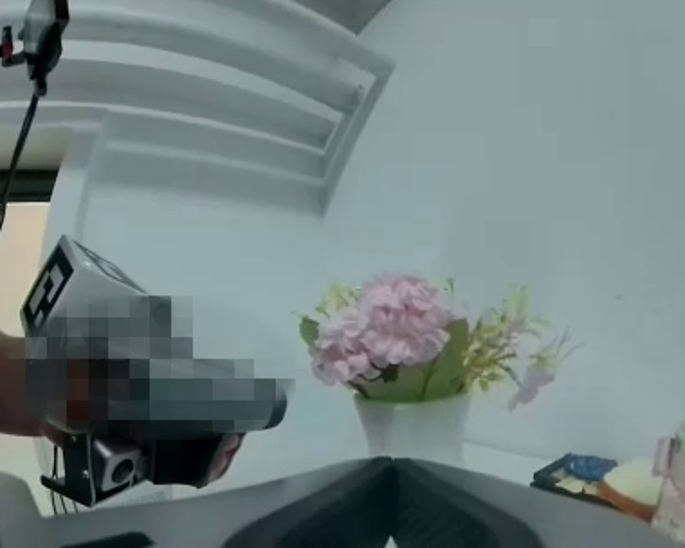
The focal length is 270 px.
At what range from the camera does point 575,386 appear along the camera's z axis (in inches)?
13.60

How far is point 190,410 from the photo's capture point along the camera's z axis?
0.360 ft

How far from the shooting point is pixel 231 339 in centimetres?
93.1

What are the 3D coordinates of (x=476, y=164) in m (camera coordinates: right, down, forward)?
(0.305, -0.269, 0.592)

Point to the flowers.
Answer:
(410, 337)

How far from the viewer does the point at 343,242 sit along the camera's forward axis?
1.08 metres

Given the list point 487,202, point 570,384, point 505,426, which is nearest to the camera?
point 570,384

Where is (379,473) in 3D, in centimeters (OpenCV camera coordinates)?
(1.2, 7.2, 8.1)

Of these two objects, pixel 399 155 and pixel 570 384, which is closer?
pixel 570 384

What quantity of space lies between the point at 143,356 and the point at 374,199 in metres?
0.89

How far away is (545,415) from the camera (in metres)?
0.38

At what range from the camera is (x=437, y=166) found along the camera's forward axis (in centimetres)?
69.8

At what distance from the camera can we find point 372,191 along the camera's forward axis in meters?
0.94

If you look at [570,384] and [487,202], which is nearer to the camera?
[570,384]

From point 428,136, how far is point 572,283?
562 mm

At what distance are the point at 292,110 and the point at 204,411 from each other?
1343mm

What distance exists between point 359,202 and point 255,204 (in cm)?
42.5

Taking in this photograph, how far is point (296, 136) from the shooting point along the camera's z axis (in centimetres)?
128.3
